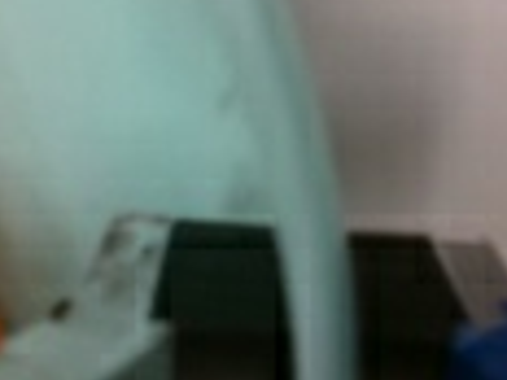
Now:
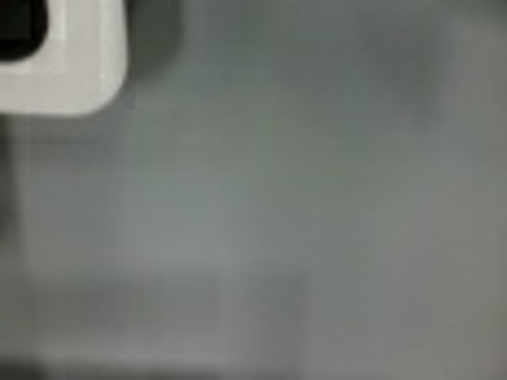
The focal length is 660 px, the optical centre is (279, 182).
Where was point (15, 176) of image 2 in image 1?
out of view
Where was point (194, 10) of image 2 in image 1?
out of view
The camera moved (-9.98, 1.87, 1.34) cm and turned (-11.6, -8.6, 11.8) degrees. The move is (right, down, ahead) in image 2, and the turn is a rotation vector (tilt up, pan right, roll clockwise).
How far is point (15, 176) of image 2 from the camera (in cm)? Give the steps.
In image 1: out of view, so can't triangulate
Depth by eye ≈ 23.6 cm
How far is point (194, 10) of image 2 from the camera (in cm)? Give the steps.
In image 1: out of view, so can't triangulate
Depth by eye ≈ 20.1 cm
